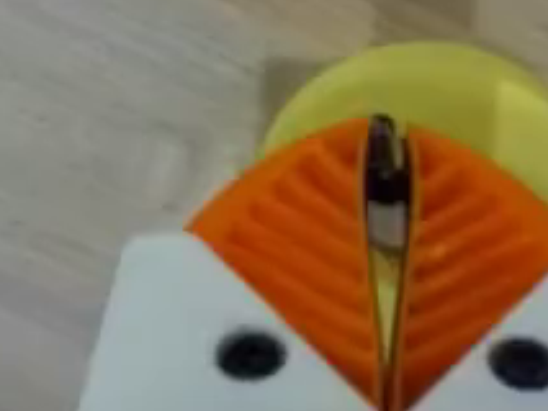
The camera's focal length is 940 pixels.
The camera is separated from the spot at (81,222) by 0.260 m.
Depth comparison of the spot at (57,276) and the spot at (142,389): the farther is the spot at (57,276).
The spot at (497,378) has a depth from the camera of 0.132 m.
Between the spot at (142,319) and the spot at (222,165), the object deeper in the scene is the spot at (222,165).
The image puts the spot at (153,157) at a depth of 0.247 m.
A straight line from the spot at (497,378) to the spot at (81,222) would be 0.153 m long.
